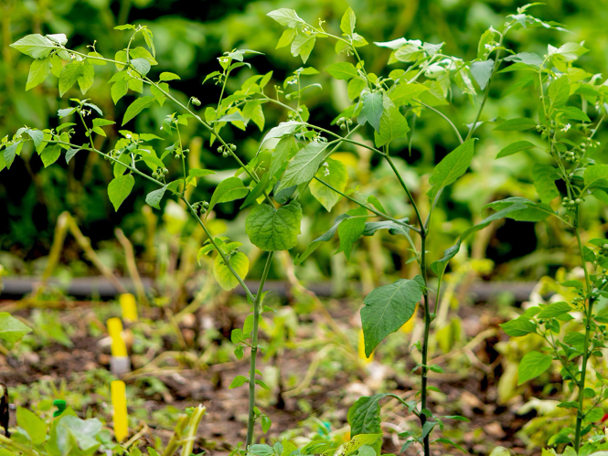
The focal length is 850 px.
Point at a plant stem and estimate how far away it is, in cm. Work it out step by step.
Position in the image: (253, 348)
Edges: (246, 449), (270, 251)
Apparent size = √((270 - 246)² + (449 - 251)²) = 199 px
True size ≈ 21.9 cm
Depth = focal length × true size / apparent size = 850 × 21.9 / 199 = 93.5 cm
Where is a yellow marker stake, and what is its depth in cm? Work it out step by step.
Position in the image: (119, 410)
Edges: (117, 381), (122, 440)
Apparent size = √((122 - 117)² + (440 - 381)²) = 59 px
True size ≈ 8.1 cm
Depth = focal length × true size / apparent size = 850 × 8.1 / 59 = 116.7 cm
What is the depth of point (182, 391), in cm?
153.1
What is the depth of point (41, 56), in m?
0.847
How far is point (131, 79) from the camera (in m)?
0.876
